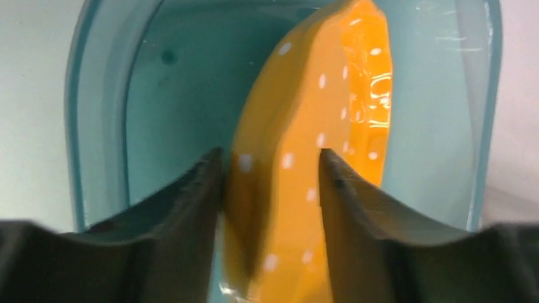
<question>teleop check: sideways distance from claw to the teal tub near (99, 77), in mm?</question>
<answer>For the fingers to line up with the teal tub near (99, 77), the hand should shift 80 mm to the left.</answer>
<question>What forward distance along the gripper's axis separates the fingertips from the teal tub near (99, 77), in mm?</question>
<answer>In the gripper's forward direction, the gap from the tips to the teal tub near (99, 77) measures 43 mm.</answer>
